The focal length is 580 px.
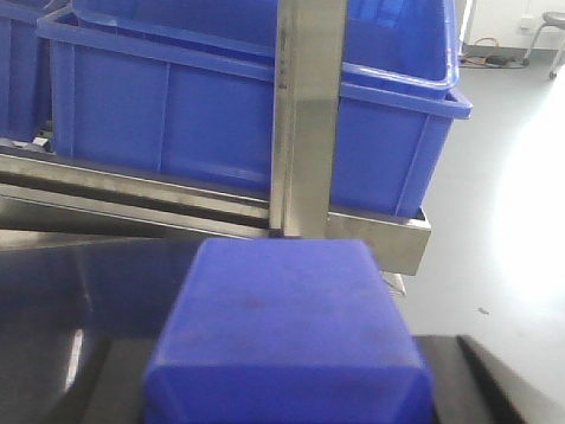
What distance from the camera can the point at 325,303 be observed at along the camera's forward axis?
0.314ft

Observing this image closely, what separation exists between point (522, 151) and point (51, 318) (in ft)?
8.889

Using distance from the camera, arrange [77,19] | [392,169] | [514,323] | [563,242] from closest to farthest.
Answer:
[77,19], [392,169], [514,323], [563,242]

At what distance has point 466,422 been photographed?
8.6cm

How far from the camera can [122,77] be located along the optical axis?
25.21 inches

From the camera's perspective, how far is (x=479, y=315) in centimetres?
170.2

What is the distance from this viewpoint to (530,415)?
0.080 meters

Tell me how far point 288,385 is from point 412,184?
643 mm

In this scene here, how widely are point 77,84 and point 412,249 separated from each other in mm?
426

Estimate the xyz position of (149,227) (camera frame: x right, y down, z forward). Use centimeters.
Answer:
(-14.9, 1.8, 66.0)

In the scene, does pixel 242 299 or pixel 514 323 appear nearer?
pixel 242 299

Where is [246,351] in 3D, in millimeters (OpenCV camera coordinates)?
(-5, 20, 82)

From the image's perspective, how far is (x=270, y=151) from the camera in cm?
68.1

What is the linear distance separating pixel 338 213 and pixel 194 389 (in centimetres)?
61.1

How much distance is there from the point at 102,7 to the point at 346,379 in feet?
2.233

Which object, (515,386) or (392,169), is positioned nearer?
(515,386)

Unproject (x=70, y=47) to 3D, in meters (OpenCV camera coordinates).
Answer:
(-0.223, -0.173, 0.623)

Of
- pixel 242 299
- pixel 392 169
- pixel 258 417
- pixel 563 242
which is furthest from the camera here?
pixel 563 242

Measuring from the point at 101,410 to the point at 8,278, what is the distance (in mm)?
516

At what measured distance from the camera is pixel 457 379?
0.094m

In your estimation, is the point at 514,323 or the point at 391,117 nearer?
the point at 391,117

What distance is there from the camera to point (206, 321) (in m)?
0.091

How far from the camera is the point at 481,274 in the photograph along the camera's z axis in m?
1.886
